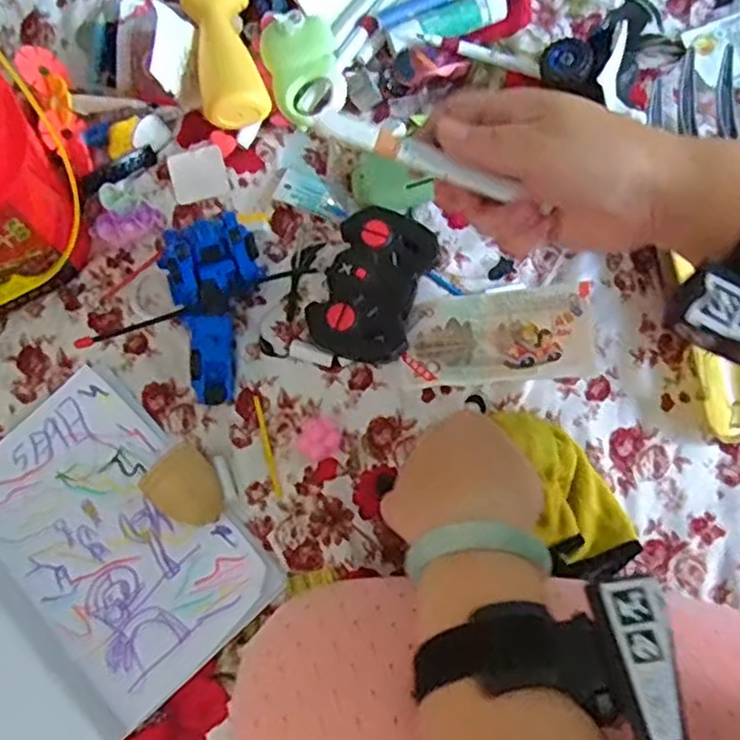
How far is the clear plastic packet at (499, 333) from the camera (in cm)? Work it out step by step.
Edges: (407, 344), (594, 329)
Real span parallel to the image plane ~ 12.6 cm
Span in pixels = sqrt((594 - 407)**2 + (344 - 329)**2) = 188 px
Focal length ~ 720 px
Depth = focal length * real span / span in pixels = 720 * 12.6 / 188 = 48.3 cm
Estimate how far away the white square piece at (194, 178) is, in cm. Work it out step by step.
Edges: (170, 181), (226, 168)
Real span parallel to the image plane ~ 4.4 cm
Span in pixels = sqrt((226 - 170)**2 + (181 - 168)**2) = 57 px
Depth = focal length * real span / span in pixels = 720 * 4.4 / 57 = 55.6 cm
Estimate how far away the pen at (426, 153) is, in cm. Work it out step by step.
Edges: (313, 116), (520, 195)
Real span parallel to the image plane ~ 11.0 cm
Span in pixels = sqrt((520 - 313)**2 + (195 - 116)**2) = 222 px
Depth = focal length * real span / span in pixels = 720 * 11.0 / 222 = 35.7 cm
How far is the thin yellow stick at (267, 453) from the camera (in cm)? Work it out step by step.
Edges: (254, 394), (279, 500)
Real span parallel to the image plane ~ 7.7 cm
Span in pixels = sqrt((279 - 254)**2 + (500 - 394)**2) = 109 px
Depth = focal length * real span / span in pixels = 720 * 7.7 / 109 = 50.9 cm
